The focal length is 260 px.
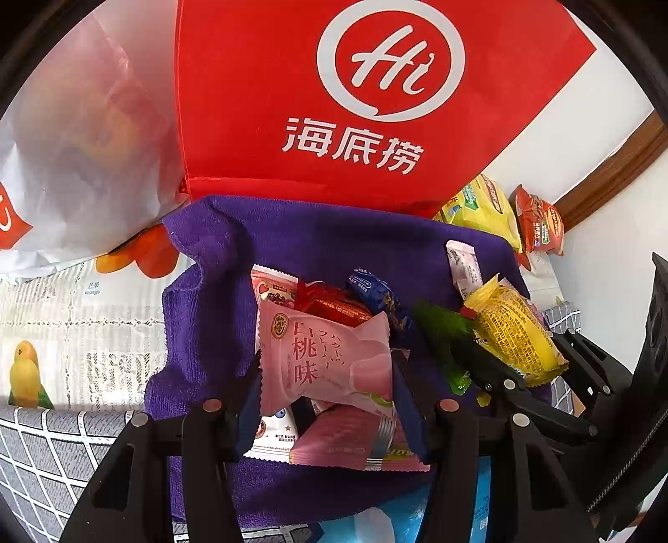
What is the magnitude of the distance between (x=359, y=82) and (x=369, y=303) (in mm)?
135

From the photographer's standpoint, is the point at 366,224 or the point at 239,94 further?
the point at 366,224

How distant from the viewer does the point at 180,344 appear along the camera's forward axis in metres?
0.121

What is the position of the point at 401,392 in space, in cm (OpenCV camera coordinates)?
(2.8, 3.9, 8.9)

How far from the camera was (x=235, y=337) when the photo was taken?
0.157m

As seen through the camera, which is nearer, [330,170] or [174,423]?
[174,423]

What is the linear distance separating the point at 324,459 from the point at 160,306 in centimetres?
14.8

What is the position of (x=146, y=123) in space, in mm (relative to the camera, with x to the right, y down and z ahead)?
(-124, -113, 114)

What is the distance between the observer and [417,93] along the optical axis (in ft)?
0.364

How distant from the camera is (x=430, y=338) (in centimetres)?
18.8

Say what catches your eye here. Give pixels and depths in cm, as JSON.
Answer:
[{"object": "purple towelling cloth", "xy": [209, 301], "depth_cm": 13.9}]

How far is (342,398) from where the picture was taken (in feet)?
0.339

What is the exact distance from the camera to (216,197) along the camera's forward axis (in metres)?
0.158

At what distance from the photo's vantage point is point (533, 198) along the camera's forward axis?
0.339 metres

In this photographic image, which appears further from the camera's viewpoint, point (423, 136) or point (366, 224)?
point (366, 224)

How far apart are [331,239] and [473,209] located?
0.174 m

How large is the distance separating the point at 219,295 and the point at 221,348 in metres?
0.032

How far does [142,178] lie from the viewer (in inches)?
5.25
